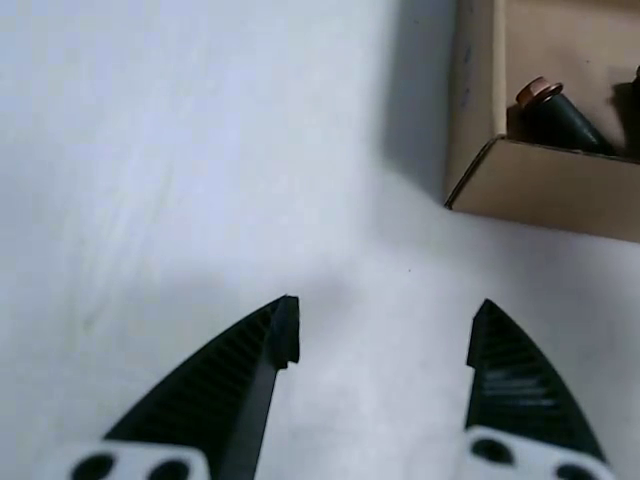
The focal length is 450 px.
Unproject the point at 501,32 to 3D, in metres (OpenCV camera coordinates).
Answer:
(0.064, -0.073, 0.160)

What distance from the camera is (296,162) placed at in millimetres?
198

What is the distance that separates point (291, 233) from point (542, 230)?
0.10 meters

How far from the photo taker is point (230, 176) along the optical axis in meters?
0.19

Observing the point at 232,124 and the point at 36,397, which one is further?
the point at 232,124

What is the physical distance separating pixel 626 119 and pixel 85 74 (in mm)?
255

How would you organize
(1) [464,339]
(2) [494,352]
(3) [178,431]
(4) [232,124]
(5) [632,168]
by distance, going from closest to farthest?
(3) [178,431]
(2) [494,352]
(5) [632,168]
(1) [464,339]
(4) [232,124]

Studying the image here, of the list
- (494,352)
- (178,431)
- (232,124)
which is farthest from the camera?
(232,124)

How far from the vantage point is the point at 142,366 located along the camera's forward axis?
0.16 m

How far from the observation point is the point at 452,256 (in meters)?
0.18

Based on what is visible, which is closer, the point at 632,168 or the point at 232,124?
the point at 632,168

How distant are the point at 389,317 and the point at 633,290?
10.1 cm

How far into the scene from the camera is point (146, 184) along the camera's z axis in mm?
189

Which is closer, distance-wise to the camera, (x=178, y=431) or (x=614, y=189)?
(x=178, y=431)

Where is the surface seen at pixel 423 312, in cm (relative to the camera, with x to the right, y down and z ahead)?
(4.0, 2.8, 17.3)

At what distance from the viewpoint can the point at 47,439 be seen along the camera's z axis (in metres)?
0.15

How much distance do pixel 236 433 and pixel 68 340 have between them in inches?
4.25

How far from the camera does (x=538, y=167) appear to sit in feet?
0.49

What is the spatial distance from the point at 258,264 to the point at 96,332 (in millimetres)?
63

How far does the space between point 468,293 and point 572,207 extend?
0.162ft

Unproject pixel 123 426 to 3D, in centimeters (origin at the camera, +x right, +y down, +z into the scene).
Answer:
(-3.5, 3.3, 8.1)

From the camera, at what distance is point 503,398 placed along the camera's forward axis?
0.290 ft

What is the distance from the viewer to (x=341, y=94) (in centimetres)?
21.5
